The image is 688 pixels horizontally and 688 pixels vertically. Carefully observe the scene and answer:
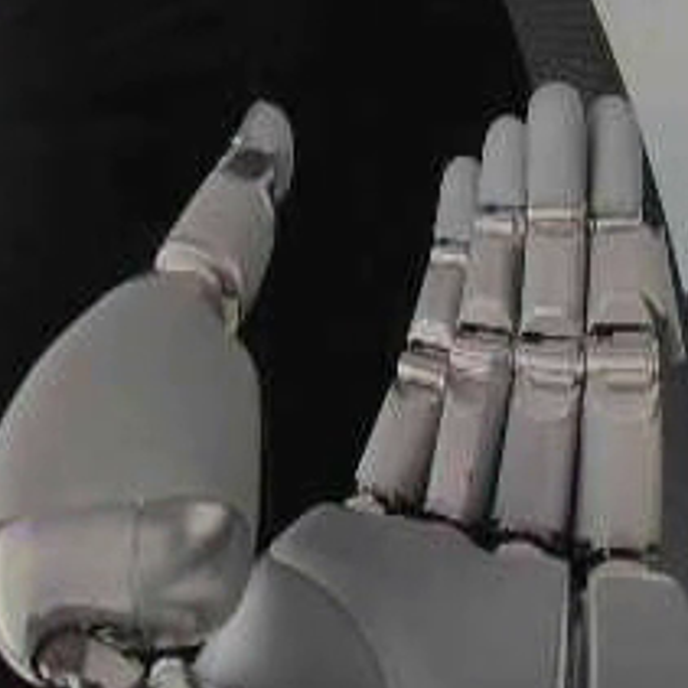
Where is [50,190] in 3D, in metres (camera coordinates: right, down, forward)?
(-0.673, -0.261, 0.861)

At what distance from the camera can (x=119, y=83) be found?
2.887 ft

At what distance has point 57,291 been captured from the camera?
0.80 m

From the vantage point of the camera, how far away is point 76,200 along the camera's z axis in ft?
2.74

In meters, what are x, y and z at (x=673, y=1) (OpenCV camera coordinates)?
(0.158, -0.122, 0.150)

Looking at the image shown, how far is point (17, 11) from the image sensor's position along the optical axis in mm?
1104

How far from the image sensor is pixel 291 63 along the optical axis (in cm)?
78.9

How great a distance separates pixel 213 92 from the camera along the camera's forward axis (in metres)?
0.81

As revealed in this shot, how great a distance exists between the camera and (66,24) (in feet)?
3.28

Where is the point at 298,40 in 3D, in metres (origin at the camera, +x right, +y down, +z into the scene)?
(-0.091, -0.481, 0.798)

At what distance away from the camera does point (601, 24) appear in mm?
225

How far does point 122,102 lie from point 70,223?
24.8 cm

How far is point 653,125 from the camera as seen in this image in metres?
0.20
